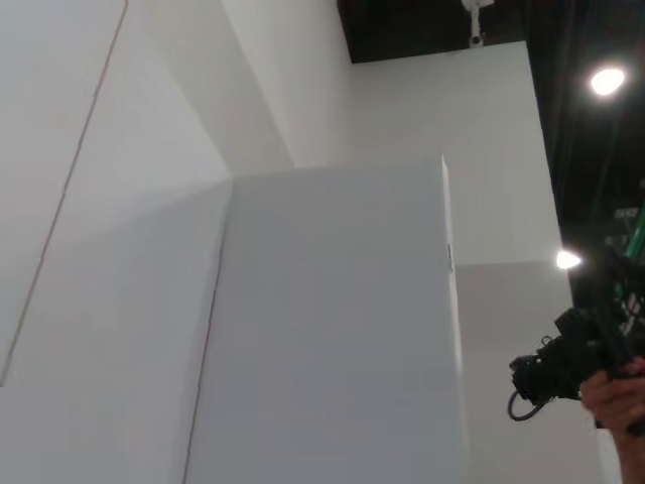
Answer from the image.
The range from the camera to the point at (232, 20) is 50 in.
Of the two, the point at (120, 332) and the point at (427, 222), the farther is the point at (427, 222).
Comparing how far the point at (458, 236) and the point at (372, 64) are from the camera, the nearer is the point at (458, 236).
